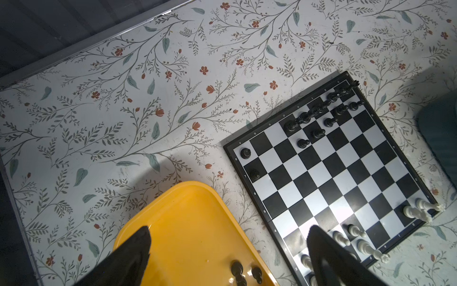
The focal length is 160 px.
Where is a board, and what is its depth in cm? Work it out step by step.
Pixel: (340, 183)
Opposite edges: (267, 226), (393, 139)
Span in pixels = √((393 − 267)² + (226 − 139)²) = 153 px
True span ≈ 27.8 cm
Depth = focal length × true span ÷ span in pixels = 160 × 27.8 ÷ 153 = 29.1 cm
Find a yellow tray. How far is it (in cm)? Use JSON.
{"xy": [199, 238], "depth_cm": 27.5}
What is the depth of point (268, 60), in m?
0.330
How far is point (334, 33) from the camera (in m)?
0.344
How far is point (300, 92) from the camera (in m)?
0.323
